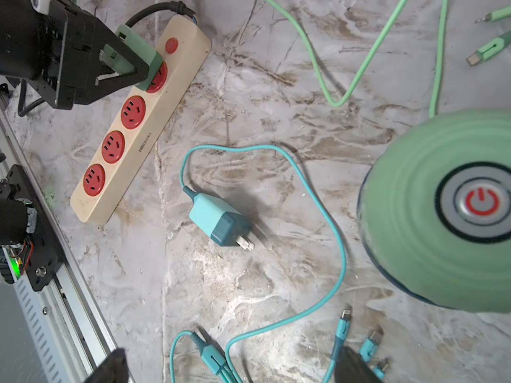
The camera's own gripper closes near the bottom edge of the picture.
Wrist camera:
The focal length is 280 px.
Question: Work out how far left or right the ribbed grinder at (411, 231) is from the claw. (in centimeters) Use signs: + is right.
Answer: +7.2

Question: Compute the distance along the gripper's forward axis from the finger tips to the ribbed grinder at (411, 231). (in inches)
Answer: 1.4

